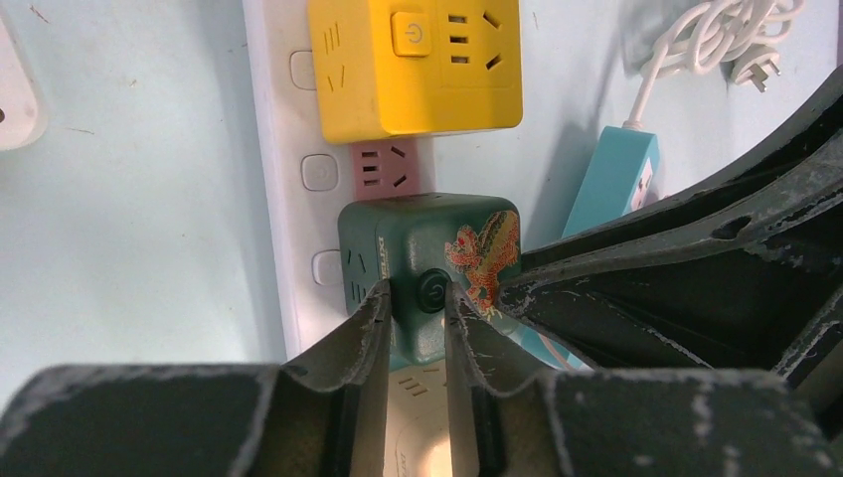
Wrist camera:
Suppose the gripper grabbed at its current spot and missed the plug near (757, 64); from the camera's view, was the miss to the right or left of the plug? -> left
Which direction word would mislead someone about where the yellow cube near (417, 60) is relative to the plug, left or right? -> right
